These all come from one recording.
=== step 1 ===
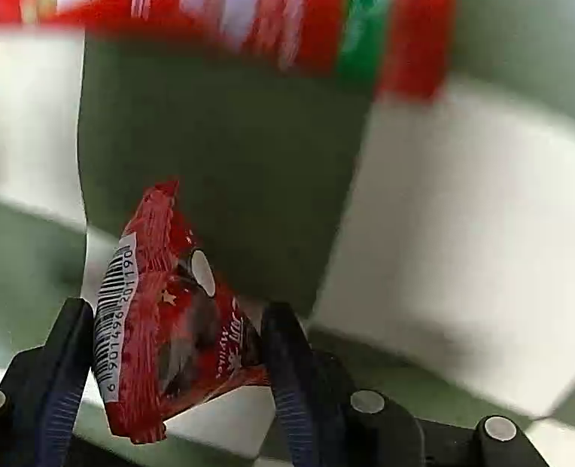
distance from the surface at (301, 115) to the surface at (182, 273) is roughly 2 in
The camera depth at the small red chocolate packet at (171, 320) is 4 in.
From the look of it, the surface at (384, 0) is 4 in from the camera.
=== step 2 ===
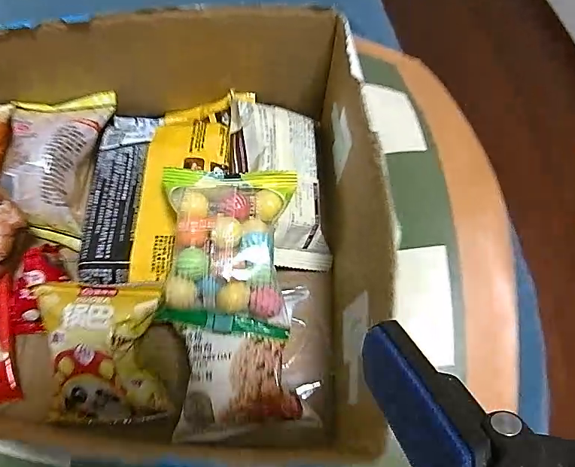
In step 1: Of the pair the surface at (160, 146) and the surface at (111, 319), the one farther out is the surface at (160, 146).
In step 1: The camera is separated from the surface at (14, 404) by 3 in.
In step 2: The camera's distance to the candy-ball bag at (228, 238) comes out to 10 in.
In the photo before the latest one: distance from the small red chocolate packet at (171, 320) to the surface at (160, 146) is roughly 2 in
